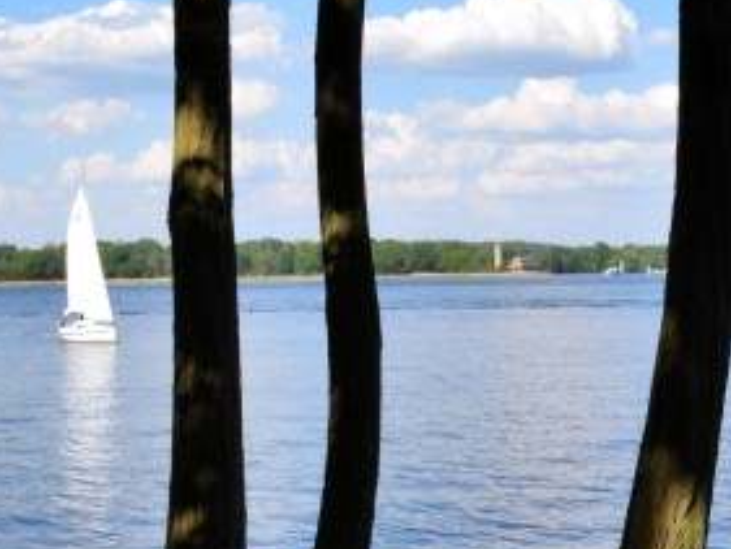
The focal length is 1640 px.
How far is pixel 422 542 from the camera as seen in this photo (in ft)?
82.1

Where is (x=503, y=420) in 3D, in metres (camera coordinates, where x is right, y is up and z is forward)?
(3.82, -4.04, 45.42)

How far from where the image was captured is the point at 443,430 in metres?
42.9

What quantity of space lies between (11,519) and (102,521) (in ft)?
5.92

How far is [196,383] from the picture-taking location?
7.68m

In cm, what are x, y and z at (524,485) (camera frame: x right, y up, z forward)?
(307, -407, 3165)

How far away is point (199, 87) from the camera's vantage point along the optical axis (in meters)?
7.60

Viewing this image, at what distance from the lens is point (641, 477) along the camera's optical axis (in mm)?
7570

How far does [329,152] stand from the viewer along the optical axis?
8.25 meters

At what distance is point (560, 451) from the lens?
123 ft

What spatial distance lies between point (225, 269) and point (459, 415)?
3989 centimetres

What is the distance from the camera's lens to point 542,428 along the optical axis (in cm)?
4313

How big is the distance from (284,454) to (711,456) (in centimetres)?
3165

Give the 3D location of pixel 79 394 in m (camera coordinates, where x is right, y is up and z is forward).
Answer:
(-10.16, -4.25, 58.46)

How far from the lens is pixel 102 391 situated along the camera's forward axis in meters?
59.4

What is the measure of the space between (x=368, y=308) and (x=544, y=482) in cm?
2435

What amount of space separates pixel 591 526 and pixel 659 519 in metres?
19.4
